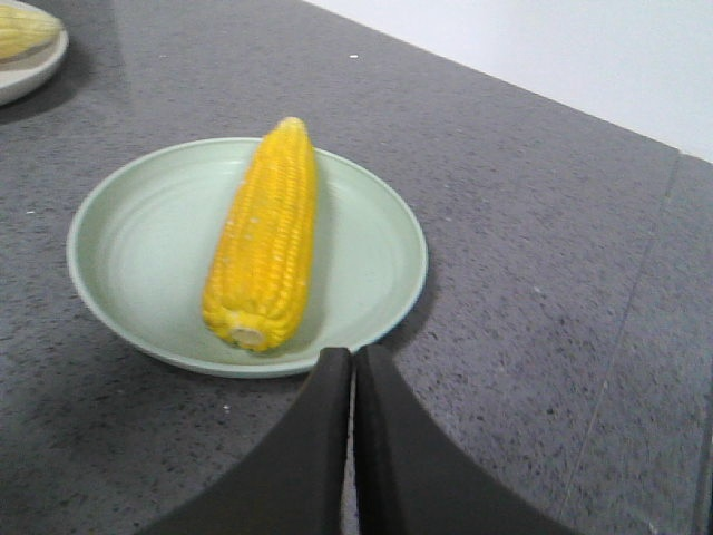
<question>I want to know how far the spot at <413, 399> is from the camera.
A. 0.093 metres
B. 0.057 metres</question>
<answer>A.</answer>
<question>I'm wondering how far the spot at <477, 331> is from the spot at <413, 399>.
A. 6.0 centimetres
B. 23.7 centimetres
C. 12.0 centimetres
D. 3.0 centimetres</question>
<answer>B.</answer>
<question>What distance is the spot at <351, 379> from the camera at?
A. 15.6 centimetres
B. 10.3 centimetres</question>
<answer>B.</answer>
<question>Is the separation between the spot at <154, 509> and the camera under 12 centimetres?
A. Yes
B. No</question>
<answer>B.</answer>
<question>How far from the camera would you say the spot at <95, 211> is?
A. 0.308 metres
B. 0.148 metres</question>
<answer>A.</answer>
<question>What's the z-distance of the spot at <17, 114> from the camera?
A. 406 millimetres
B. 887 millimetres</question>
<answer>A.</answer>
